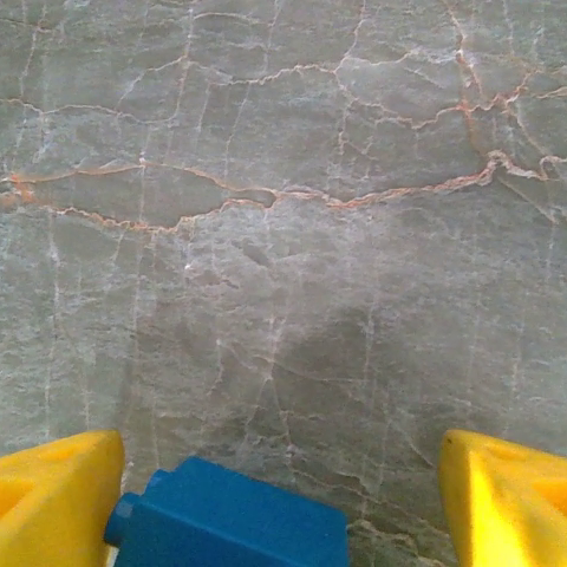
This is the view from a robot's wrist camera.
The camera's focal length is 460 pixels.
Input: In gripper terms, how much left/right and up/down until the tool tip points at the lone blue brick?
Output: 9 mm left, 1 mm down
